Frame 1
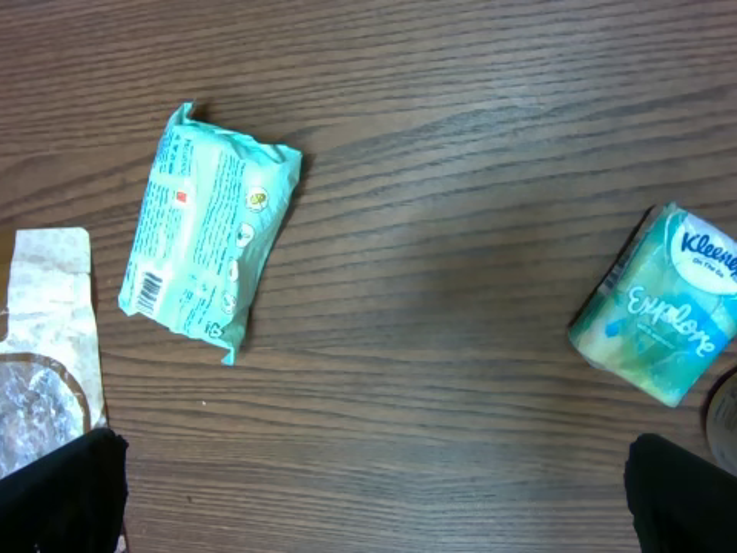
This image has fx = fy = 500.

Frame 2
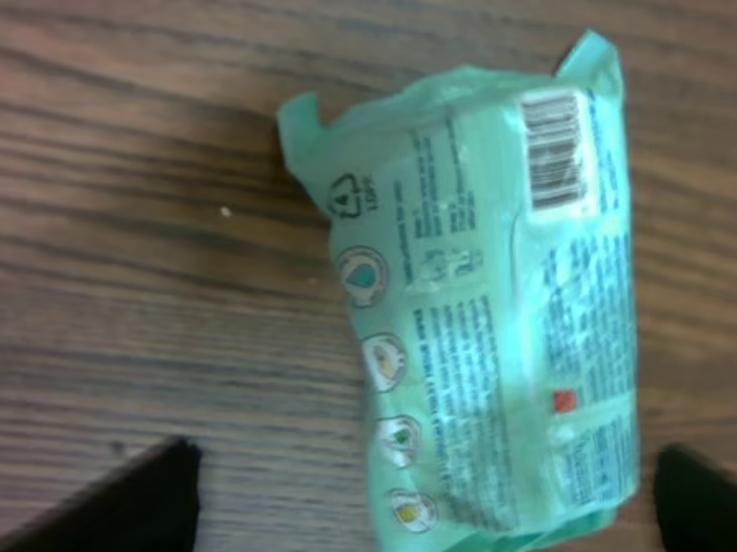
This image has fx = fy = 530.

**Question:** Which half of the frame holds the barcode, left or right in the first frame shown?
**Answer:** left

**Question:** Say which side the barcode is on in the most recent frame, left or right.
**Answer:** right

